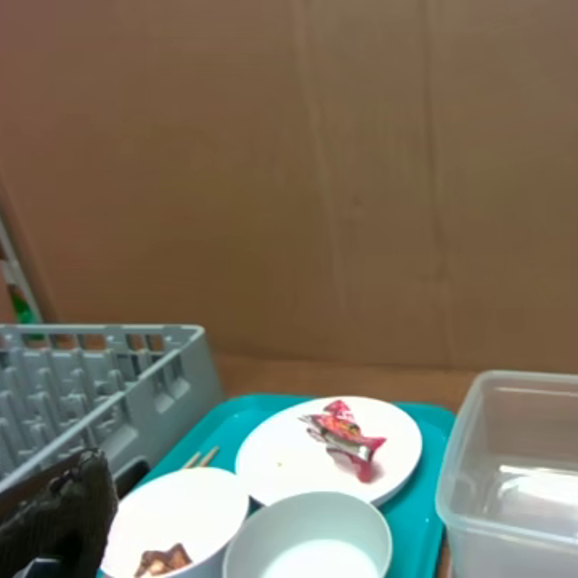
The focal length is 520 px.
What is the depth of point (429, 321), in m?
0.679
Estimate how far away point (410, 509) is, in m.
0.455
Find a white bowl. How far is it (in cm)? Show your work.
Location: (320, 537)
Edge pixels: (238, 534), (389, 534)
Span in the image = 389 - 238 = 151 px
Physical span ≈ 11.4 cm
Depth = focal length * physical span / span in the image = 520 * 11.4 / 151 = 39.3 cm
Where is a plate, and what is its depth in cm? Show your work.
Location: (288, 466)
Edge pixels: (240, 451), (421, 451)
Span in the image = 421 - 240 = 181 px
Physical span ≈ 18.4 cm
Depth = focal length * physical span / span in the image = 520 * 18.4 / 181 = 52.9 cm
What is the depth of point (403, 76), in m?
0.577
